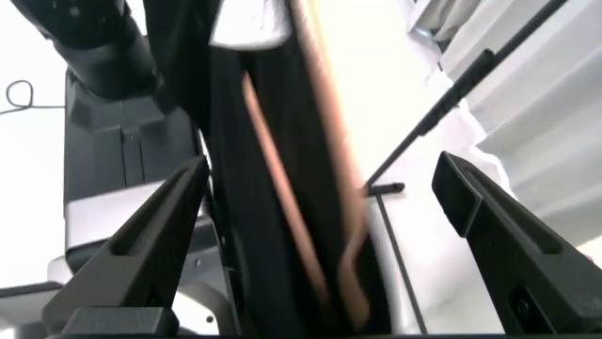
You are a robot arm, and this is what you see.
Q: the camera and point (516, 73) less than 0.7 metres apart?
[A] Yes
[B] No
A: B
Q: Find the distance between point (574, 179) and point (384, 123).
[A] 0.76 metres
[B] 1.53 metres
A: A
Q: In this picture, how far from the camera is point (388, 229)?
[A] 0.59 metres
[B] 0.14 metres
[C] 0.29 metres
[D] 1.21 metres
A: D
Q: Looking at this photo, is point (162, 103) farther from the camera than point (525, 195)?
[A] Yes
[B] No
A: B
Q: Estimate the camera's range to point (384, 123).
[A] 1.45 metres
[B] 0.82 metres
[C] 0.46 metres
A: A
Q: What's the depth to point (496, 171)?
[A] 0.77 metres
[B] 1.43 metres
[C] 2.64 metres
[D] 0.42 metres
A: B
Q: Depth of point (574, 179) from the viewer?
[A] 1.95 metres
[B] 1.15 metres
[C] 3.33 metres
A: B
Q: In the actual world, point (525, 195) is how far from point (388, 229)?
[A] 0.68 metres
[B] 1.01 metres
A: A
